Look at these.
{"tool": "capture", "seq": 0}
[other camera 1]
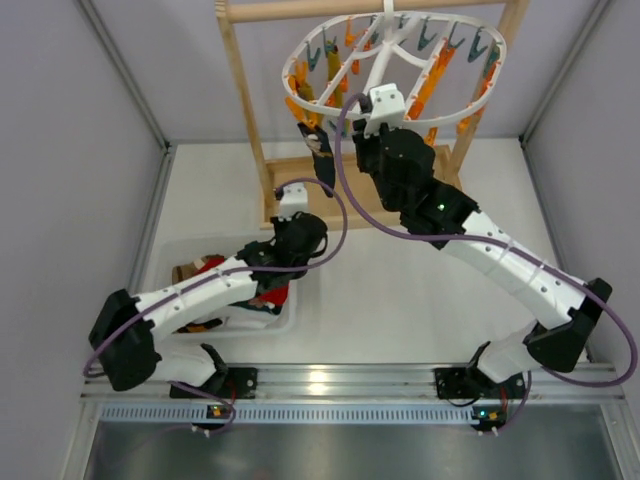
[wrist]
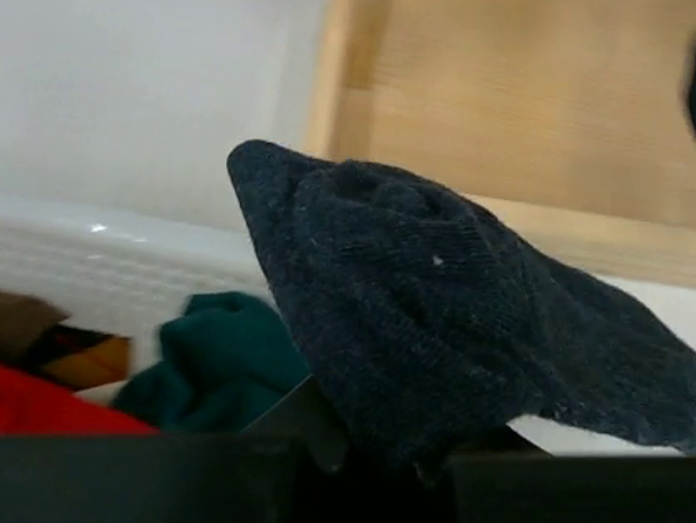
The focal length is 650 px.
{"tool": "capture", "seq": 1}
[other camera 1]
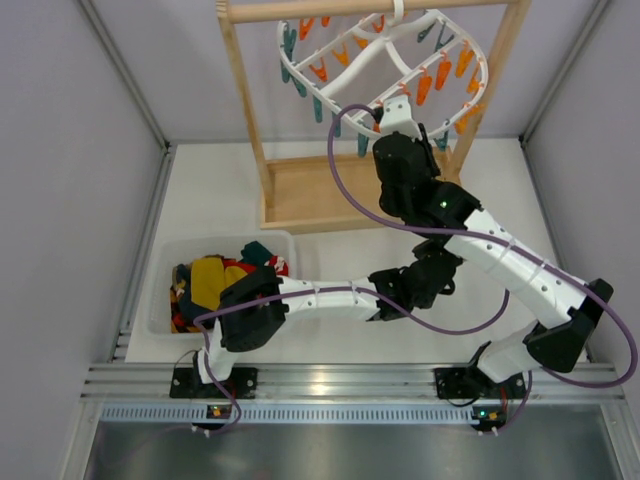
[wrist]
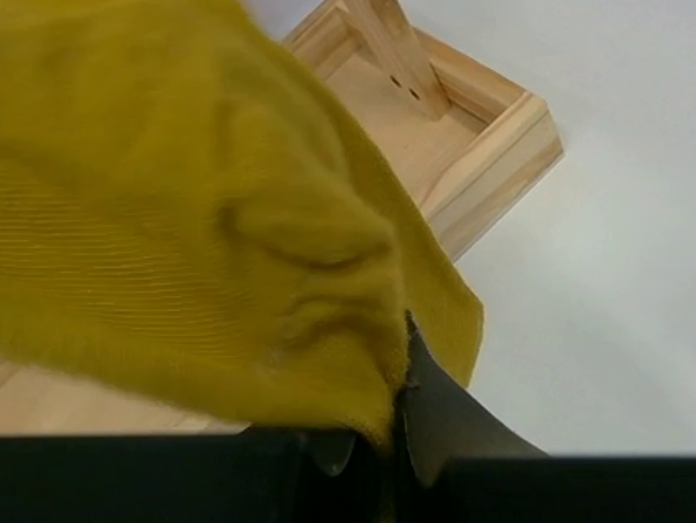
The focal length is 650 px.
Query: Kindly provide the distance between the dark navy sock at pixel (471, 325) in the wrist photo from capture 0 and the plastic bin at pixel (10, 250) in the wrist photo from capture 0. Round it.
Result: My estimate is 0.24 m.
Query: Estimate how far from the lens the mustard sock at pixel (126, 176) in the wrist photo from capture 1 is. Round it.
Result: Close to 0.08 m.
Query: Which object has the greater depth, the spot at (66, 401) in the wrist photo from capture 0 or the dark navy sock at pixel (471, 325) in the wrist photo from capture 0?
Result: the spot at (66, 401) in the wrist photo from capture 0
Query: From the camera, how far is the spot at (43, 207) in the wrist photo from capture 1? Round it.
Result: Close to 0.08 m.
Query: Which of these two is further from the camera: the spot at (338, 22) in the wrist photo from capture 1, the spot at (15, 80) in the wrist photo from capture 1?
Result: I'd go with the spot at (338, 22) in the wrist photo from capture 1.
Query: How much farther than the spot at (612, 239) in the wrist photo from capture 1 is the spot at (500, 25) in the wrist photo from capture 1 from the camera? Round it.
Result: My estimate is 0.13 m.
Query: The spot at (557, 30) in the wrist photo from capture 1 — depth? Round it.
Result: Roughly 0.45 m.
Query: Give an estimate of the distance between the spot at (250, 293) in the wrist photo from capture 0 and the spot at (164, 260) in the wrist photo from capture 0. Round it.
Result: Looks like 0.04 m.
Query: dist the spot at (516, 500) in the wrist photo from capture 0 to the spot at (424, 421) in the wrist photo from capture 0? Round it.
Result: 0.05 m
